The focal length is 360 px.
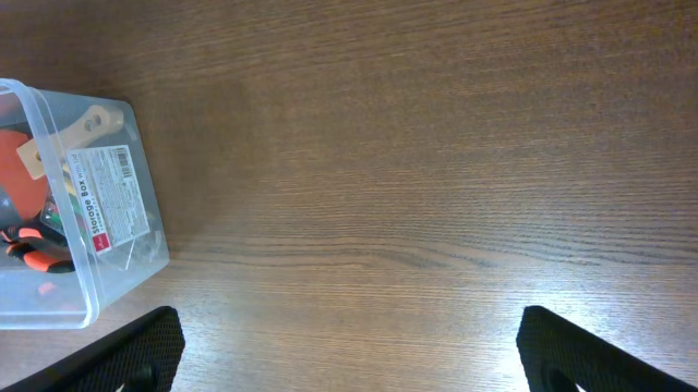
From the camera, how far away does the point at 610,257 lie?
26.2 centimetres

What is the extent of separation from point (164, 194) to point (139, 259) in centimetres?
6.7

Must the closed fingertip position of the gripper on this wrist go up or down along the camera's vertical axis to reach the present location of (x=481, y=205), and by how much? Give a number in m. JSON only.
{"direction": "up", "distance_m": 0.027}

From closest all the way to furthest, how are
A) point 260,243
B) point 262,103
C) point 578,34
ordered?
point 578,34 < point 262,103 < point 260,243

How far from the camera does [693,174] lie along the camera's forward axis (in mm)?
238

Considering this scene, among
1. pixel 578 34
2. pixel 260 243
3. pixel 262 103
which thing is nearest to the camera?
pixel 578 34

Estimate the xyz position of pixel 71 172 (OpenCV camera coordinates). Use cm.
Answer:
(-19.9, -1.6, 25.4)

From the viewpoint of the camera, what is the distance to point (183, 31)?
0.992ft

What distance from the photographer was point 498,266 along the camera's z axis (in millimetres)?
282

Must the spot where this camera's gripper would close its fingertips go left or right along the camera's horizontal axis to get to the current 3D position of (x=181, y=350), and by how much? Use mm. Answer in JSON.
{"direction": "left", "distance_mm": 46}

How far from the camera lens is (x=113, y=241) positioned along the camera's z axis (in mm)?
284

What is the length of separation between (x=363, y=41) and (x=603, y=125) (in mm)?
182

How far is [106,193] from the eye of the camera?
282 millimetres

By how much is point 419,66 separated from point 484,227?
0.439 feet

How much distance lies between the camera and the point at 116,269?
0.28m

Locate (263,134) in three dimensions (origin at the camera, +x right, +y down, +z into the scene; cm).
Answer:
(-7.1, -5.2, 30.6)

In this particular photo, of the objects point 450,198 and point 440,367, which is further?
point 440,367

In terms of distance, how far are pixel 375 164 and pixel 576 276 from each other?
17.7cm

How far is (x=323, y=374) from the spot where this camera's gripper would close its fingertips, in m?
0.29

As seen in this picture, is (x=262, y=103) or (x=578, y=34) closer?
(x=578, y=34)

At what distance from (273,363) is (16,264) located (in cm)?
32.7

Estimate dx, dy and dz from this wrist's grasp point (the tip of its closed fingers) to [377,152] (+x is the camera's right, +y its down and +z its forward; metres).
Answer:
(0.026, -0.068, 0.191)

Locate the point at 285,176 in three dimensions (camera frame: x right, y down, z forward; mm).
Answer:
(-53, -15, 309)

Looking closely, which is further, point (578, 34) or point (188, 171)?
point (188, 171)

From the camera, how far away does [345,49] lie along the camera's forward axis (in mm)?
274

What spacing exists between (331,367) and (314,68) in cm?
27.6

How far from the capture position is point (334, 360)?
1.114ft
